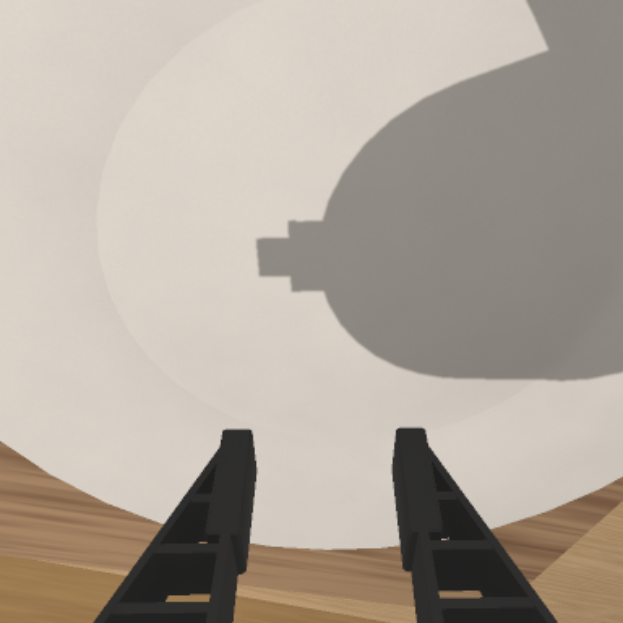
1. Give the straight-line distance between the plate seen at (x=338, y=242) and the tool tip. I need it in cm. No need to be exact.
6
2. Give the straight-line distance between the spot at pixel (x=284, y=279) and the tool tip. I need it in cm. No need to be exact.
6
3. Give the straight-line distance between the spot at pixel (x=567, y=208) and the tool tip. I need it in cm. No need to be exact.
10
